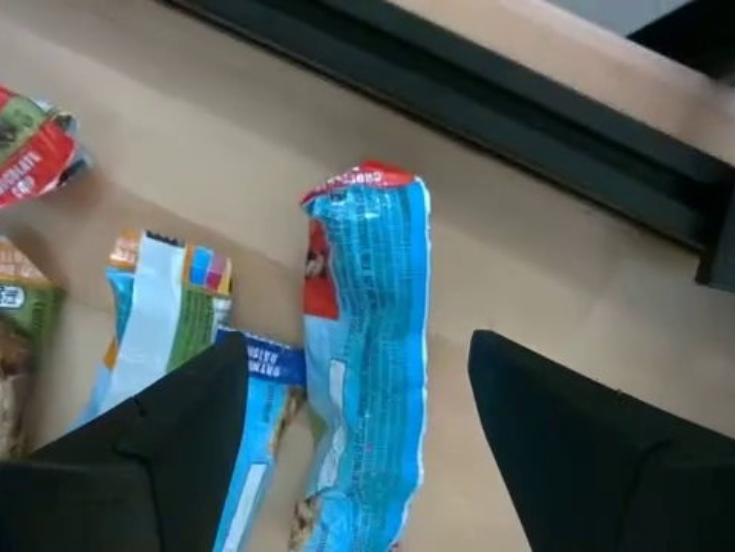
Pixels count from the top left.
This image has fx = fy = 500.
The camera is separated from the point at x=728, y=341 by 152 mm.
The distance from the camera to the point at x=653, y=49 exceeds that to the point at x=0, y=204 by 26 mm.
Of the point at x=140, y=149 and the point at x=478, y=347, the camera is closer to the point at x=478, y=347.
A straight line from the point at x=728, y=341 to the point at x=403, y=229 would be 103 mm long.
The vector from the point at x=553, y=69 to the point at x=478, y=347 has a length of 83 mm.
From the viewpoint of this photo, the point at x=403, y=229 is 123 mm away.
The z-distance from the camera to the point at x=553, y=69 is 139 mm.
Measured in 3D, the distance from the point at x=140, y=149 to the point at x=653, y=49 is 151 mm.
